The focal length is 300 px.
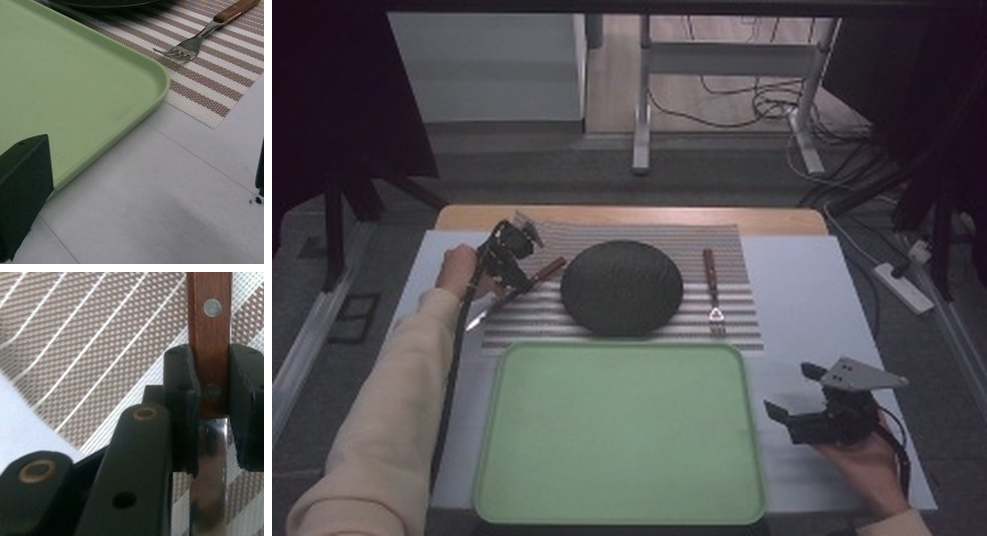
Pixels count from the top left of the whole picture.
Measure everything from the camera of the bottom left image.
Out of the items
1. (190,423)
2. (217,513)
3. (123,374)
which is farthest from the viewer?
(123,374)

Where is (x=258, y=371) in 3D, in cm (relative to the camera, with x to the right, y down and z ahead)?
(3.6, -0.9, 8.0)

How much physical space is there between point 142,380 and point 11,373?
0.164 feet

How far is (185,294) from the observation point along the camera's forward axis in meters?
0.110

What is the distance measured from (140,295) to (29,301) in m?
0.045

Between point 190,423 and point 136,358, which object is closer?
point 190,423

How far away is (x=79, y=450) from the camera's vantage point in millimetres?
130

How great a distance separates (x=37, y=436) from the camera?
0.134 meters

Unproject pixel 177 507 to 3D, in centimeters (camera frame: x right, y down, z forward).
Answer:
(1.9, 4.3, 12.2)

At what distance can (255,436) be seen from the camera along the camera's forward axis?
3.03 inches

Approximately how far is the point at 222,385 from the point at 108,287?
2.34 inches

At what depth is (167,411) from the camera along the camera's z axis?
7.8 cm

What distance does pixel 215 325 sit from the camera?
9.1 cm

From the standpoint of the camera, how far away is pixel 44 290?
12.5cm

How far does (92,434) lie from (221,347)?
0.212 feet

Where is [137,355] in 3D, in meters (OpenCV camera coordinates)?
(0.003, -0.019, 0.118)

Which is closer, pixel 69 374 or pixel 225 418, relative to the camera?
pixel 225 418

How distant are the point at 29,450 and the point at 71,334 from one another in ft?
0.173

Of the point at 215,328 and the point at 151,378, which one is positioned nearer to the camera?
the point at 215,328

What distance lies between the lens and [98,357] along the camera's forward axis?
0.122 metres

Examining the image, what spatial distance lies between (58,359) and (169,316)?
0.048 metres

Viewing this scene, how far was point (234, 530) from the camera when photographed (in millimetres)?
117

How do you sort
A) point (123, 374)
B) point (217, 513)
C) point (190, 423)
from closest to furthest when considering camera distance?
point (190, 423) → point (217, 513) → point (123, 374)
